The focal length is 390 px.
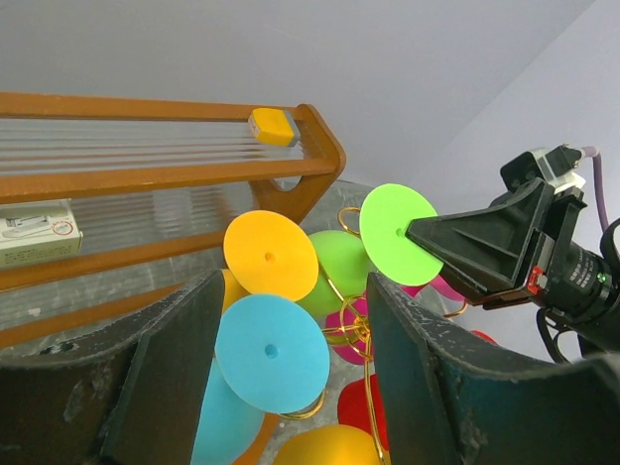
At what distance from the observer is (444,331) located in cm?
9.2

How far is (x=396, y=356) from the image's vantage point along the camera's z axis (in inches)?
4.16

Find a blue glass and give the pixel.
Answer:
(272,352)

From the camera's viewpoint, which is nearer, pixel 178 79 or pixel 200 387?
pixel 200 387

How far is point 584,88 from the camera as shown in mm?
728

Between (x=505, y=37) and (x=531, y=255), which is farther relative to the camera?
(x=505, y=37)

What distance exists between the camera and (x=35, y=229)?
358 mm

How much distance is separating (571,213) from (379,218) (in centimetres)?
14.4

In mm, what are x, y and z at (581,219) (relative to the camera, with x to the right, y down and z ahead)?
(513, -24, 725)

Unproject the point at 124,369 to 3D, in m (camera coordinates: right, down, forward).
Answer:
(-0.036, 0.027, 0.075)

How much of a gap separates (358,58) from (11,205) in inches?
22.33

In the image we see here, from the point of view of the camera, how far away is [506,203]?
0.29m

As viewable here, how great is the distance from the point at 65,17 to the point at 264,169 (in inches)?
13.79

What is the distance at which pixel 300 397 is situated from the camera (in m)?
0.22

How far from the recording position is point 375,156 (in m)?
0.94

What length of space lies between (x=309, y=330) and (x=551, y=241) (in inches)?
7.17

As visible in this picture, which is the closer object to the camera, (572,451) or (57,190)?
(572,451)

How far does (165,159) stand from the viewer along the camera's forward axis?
0.36 metres

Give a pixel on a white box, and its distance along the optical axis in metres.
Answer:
(34, 233), 0.356 metres
